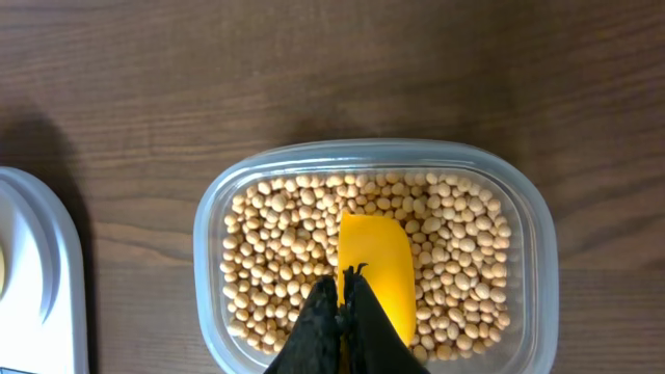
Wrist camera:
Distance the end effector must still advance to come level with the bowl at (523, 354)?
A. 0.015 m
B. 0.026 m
B

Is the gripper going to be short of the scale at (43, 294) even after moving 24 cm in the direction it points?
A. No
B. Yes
A

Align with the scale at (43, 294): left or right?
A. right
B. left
B

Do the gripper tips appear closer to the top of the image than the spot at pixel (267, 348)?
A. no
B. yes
B

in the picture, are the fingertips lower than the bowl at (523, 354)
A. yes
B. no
B

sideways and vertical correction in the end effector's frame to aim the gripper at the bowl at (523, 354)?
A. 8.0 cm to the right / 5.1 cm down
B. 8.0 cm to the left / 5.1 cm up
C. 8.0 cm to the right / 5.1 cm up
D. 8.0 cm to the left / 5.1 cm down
A

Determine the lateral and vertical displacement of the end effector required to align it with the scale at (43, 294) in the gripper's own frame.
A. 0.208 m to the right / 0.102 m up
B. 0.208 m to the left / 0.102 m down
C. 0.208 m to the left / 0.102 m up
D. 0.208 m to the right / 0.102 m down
B

